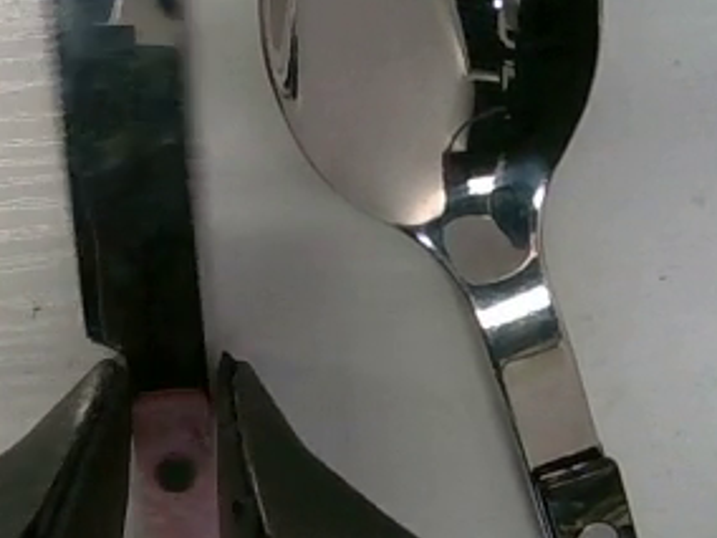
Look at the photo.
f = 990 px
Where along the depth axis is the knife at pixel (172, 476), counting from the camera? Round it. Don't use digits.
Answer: Fifteen centimetres.
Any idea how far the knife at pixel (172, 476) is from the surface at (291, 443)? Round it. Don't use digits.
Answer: Five centimetres.
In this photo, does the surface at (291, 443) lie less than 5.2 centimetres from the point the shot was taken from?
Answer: No.
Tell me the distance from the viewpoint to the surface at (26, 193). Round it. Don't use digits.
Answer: Fourteen centimetres.
